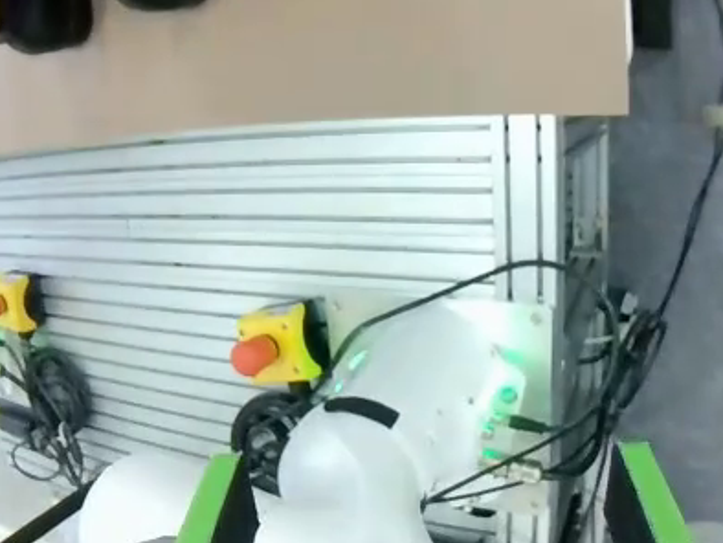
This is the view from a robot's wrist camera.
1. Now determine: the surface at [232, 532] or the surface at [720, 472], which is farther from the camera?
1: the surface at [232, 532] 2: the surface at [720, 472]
2
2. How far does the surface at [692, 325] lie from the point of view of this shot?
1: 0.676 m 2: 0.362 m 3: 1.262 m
3
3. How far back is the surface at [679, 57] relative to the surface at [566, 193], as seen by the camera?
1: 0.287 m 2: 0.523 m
2
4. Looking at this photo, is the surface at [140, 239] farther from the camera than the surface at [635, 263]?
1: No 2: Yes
1
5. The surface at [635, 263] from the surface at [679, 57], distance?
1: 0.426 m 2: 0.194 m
1
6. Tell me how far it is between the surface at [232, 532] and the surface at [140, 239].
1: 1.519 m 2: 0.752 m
2
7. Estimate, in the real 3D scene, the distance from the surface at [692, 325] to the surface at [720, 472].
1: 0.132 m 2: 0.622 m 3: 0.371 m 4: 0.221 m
3
